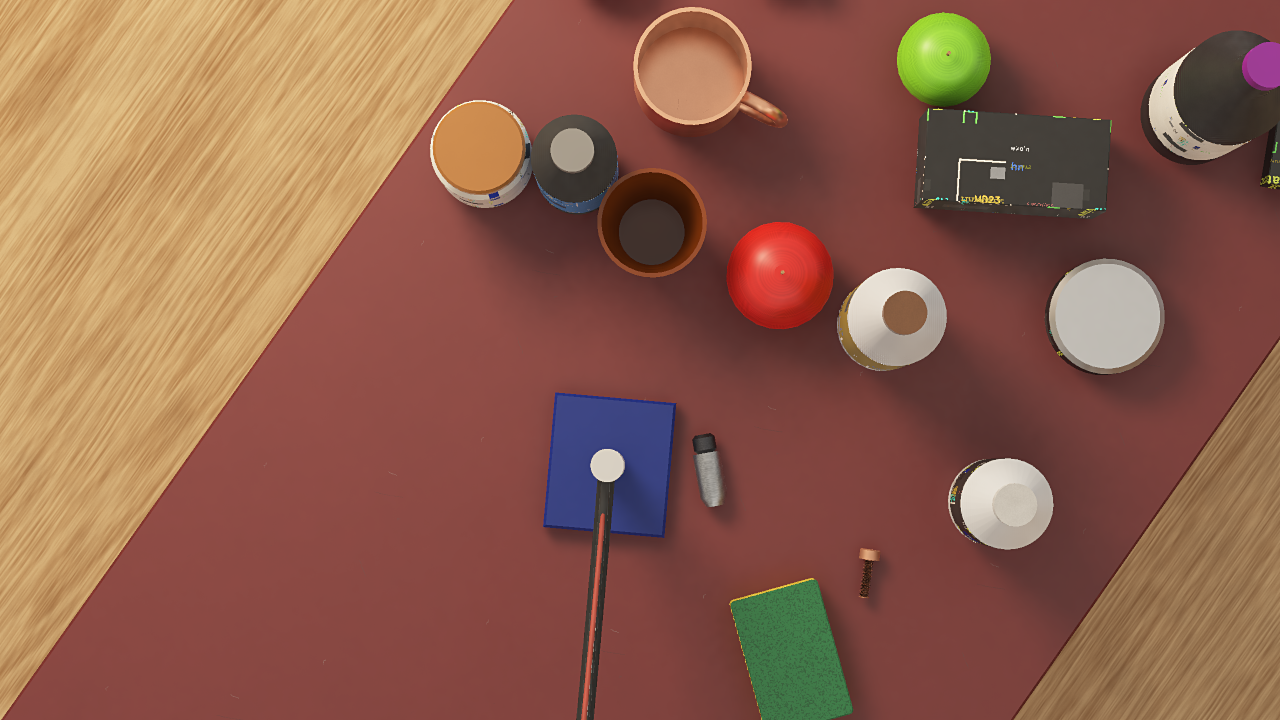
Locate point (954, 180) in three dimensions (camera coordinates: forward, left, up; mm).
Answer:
(2321, -227, 130)

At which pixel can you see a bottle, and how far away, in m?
(1214, 98), 2.181 m

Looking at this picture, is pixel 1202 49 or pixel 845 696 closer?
pixel 1202 49

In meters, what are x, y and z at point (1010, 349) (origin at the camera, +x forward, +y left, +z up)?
(2.393, -0.276, 0.008)

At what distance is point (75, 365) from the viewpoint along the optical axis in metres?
3.01

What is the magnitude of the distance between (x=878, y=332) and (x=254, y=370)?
0.48 m

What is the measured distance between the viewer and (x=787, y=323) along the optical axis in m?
2.34

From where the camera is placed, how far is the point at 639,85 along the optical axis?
7.577ft

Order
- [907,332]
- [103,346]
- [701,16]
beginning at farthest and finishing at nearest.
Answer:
[103,346] > [701,16] > [907,332]

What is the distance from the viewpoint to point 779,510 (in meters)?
2.39

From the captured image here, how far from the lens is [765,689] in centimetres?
235.4

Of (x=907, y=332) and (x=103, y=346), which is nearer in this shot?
(x=907, y=332)

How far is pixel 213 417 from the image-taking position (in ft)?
9.88

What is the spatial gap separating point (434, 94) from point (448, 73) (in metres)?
0.02

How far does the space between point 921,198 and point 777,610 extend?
319 mm

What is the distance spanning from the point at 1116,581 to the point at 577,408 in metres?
0.82

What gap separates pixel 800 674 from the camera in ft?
7.72

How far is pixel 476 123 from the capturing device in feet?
7.54
